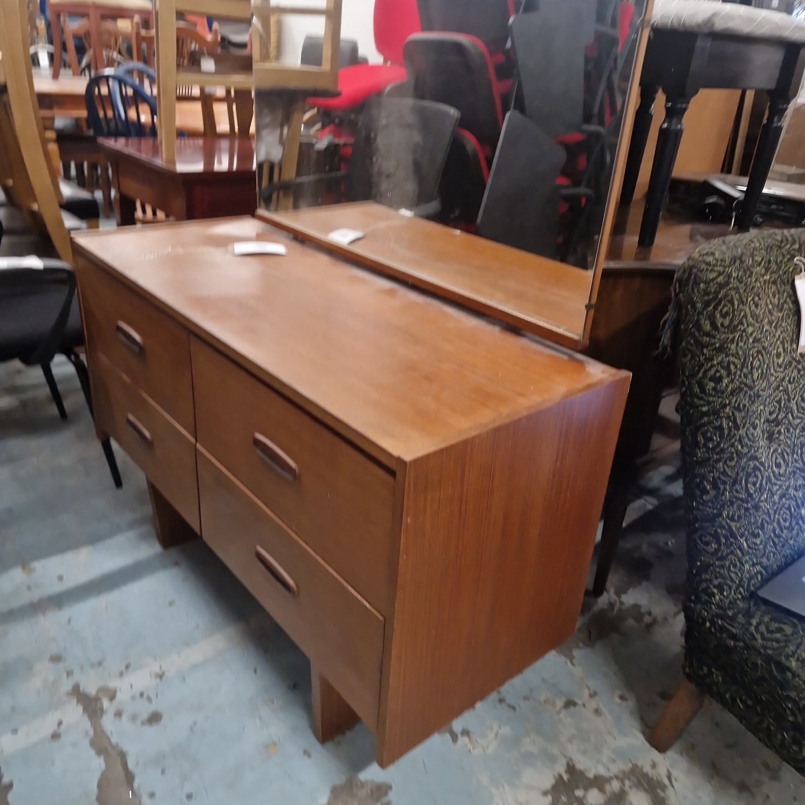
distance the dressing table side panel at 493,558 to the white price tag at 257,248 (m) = 0.67
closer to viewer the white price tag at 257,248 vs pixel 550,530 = pixel 550,530
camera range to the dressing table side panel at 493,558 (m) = 1.17
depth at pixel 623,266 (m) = 1.38
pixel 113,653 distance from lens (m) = 1.50
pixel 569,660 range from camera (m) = 1.54
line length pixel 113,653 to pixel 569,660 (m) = 0.70
